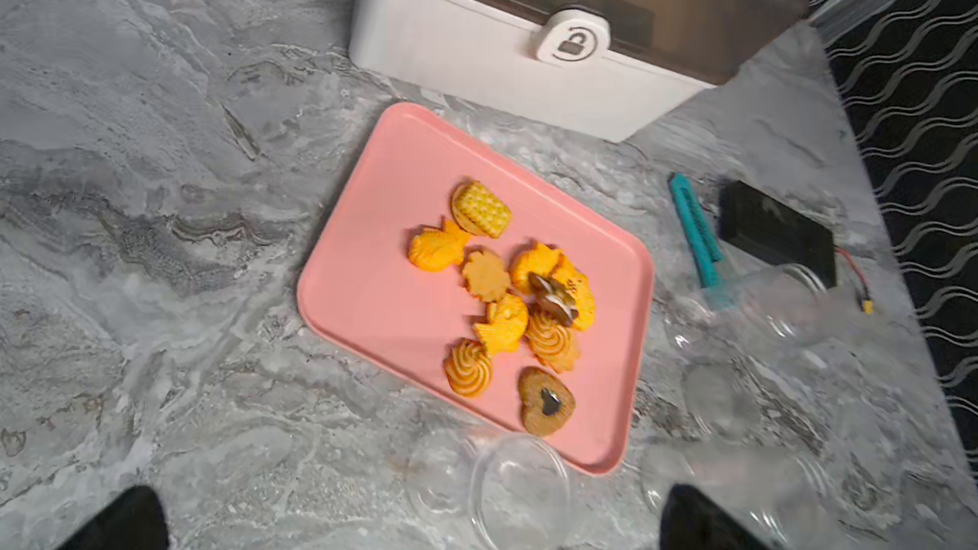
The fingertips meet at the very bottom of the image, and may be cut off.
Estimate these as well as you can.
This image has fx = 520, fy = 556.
Input: After a 14 inches push forward along its pointing axis, is the end effector still shy of the pink tray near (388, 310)? Format: JSON
Output: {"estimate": false}
Input: Relative to the hand, does the pink tray fall on the left or right? Format: JSON
Output: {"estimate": "left"}
